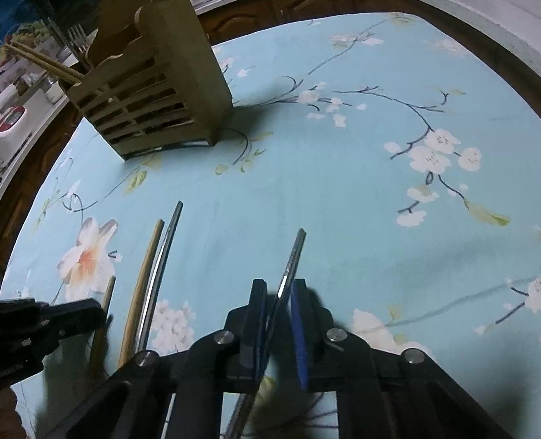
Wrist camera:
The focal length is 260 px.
I want to know how far the spot at x=394, y=69 is from the camera. 21.0 centimetres
Using depth, how far is the spot at x=82, y=140 from the spot at x=209, y=58? 39.2 centimetres
how far between the slatted wooden utensil holder @ x=158, y=97 and the spot at x=175, y=331 18.1 centimetres
